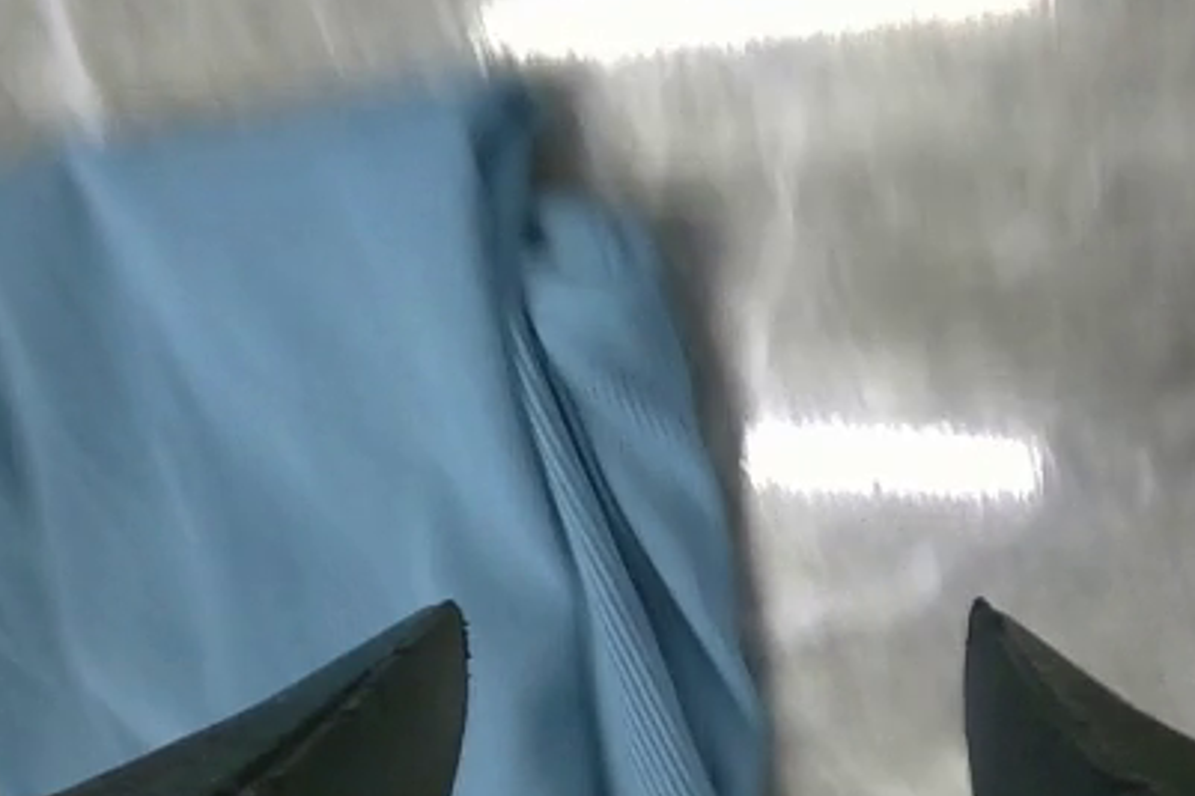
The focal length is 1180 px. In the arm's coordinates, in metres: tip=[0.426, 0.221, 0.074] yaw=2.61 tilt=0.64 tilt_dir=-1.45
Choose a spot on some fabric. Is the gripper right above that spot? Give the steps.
Fabric: pixel (180, 406)
Where the gripper would land: (863, 483)
Error right in the image: about -0.156 m
Error up in the image: about -0.006 m, after correcting for the viewing angle (in raw pixels, the point is above the landing spot)
Image right, in the arm's axes = (cos(yaw), sin(yaw)) = (cos(2.61), sin(2.61)) = (-0.862, 0.507)
Image up, in the arm's axes = (-sin(yaw), cos(yaw)) = (-0.507, -0.862)
Move = error right * image right + error up * image up = -0.156 * (-0.862, 0.507) + (-0.006) * (-0.507, -0.862) = (0.138, -0.074) m
Target = tip + move = (0.426, 0.221) + (0.138, -0.074) = (0.564, 0.147) m
Distance to move = sqrt(0.138^2 + (-0.074)^2) = 0.157 m
Lined up (within 0.02 m)? 0.157 >= 0.02, so no
